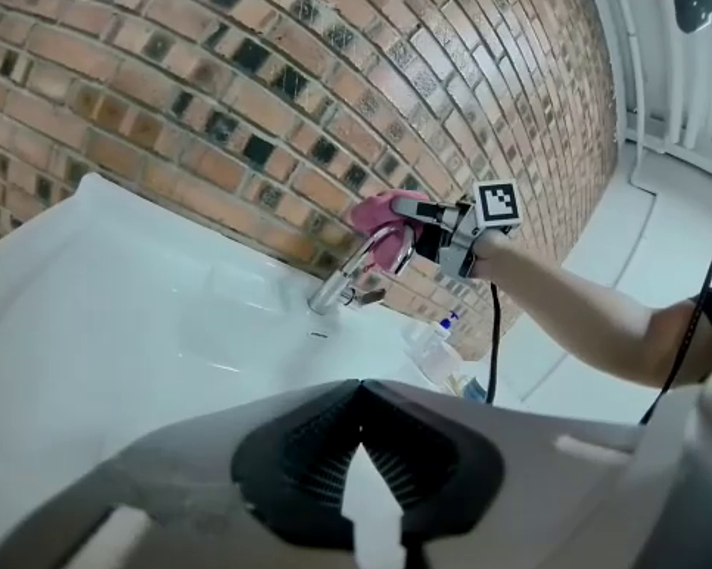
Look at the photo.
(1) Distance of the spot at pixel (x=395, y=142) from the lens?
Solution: The spot at pixel (x=395, y=142) sits about 38.8 cm away.
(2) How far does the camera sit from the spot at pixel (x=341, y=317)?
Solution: Roughly 52.8 cm from the viewpoint.
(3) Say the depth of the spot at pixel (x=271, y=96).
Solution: Looks like 26.9 cm.
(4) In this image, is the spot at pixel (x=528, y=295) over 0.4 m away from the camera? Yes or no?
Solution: no
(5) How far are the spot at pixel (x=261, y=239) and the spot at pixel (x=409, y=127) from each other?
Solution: Around 37.4 cm.
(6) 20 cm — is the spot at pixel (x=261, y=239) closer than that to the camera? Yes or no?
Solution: no
